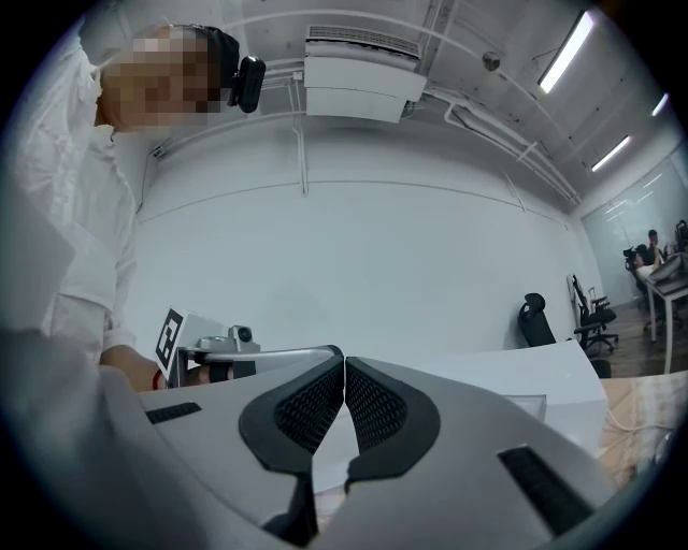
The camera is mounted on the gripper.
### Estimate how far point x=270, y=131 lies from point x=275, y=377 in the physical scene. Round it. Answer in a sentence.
That's roughly 2.0 metres.

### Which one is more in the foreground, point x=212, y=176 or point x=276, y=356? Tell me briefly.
point x=276, y=356

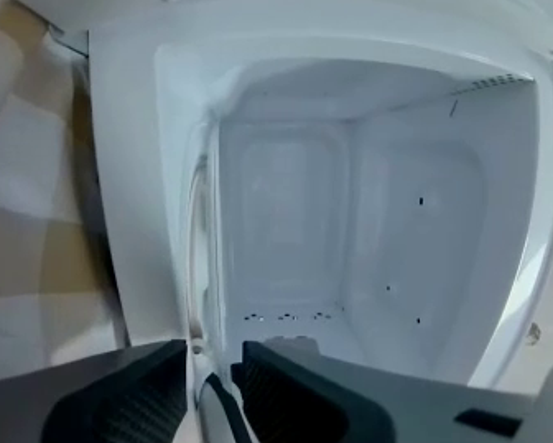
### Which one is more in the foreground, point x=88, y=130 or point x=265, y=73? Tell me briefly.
point x=88, y=130

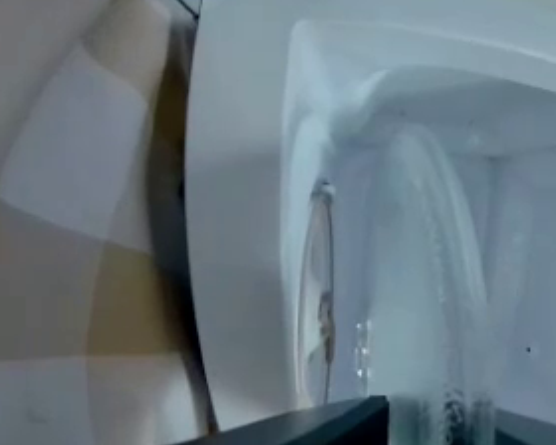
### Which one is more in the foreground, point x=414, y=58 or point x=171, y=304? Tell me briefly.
point x=414, y=58

